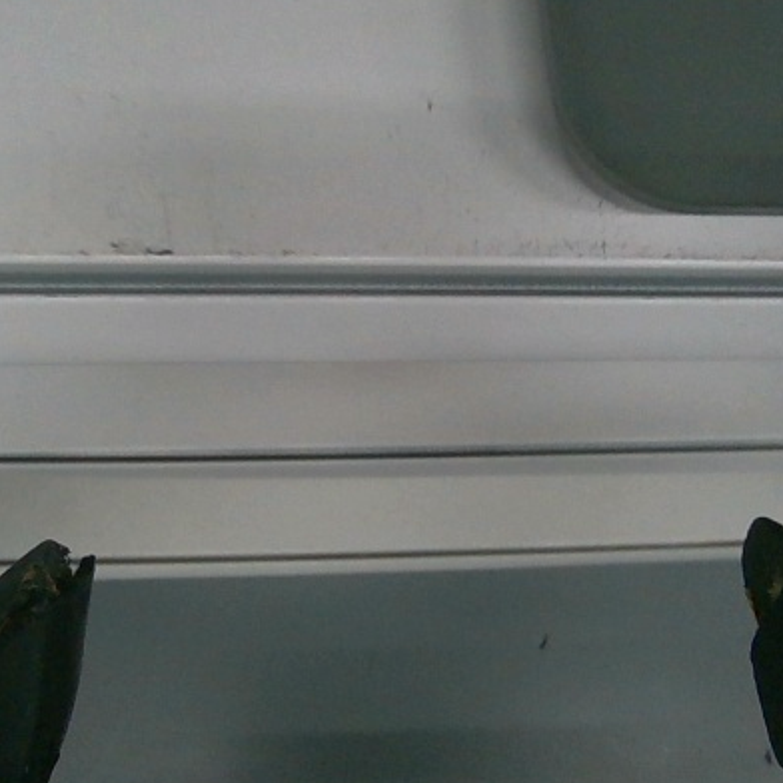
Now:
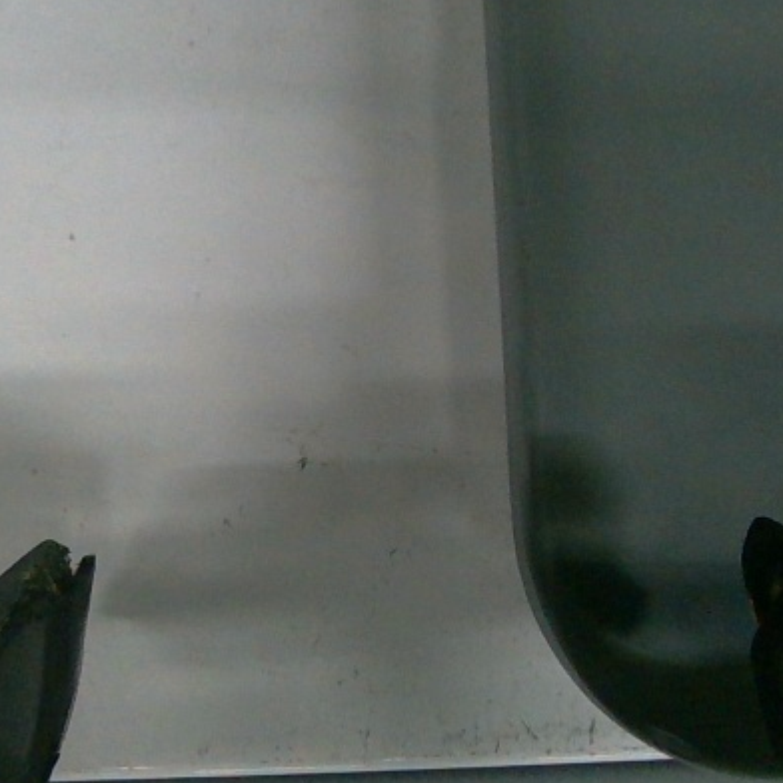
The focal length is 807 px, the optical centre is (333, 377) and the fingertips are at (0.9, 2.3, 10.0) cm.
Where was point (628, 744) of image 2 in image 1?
[626, 252]
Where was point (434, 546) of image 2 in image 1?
[506, 151]
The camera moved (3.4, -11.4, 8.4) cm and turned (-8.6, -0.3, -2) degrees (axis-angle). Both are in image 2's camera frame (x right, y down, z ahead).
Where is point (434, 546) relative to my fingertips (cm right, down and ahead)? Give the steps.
In image 1: (506, 151)
Lens distortion: small
Corrected for the turn = (506, 151) rotated by (8.6, 0.3, 2) degrees = (531, 20)
Shift in y = 20 - 546 = -526 px
Pixels from centre = 20 - 377 = -357 px
Depth = (focal length × move down - pixels from centre × move ahead) / shift = (807 × (-11.4) - (-357) × 8.4) / (-526) = (-9199.8 - (-2998.8)) / (-526) = -6201 / (-526) = 11.8 cm
Right of the camera = (x - centre x) × depth / focal length = (434 - 333) × 11.8 / 807 = 1.5 cm
Down from the camera = (y - centre y) × depth / focal length = (546 - 377) × 11.8 / 807 = 2.5 cm
Offset = (right, down, depth) - fingertips = (1.5, 2.5, 11.8) - (0.9, 2.3, 10.0) = (0.6, 0.2, 1.8) cm
Between the fingers? maybe
